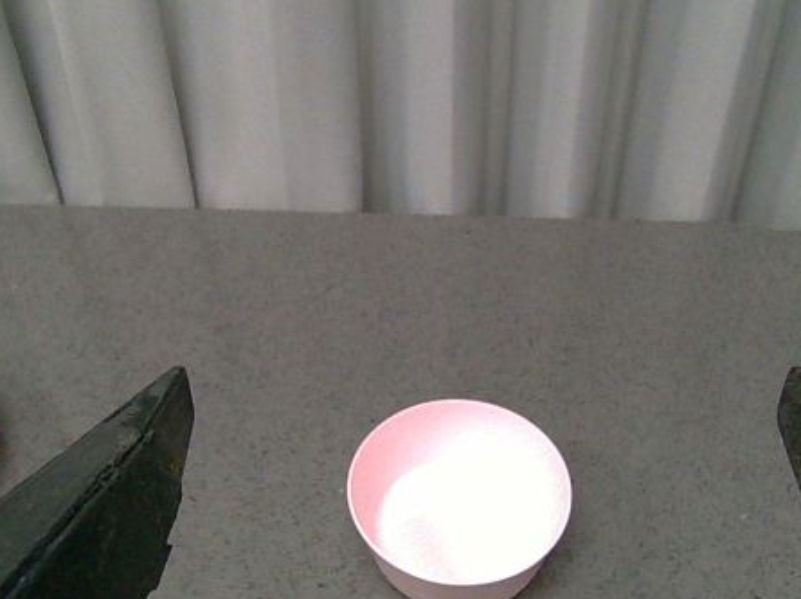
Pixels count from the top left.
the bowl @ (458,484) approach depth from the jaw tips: 22.3 cm.
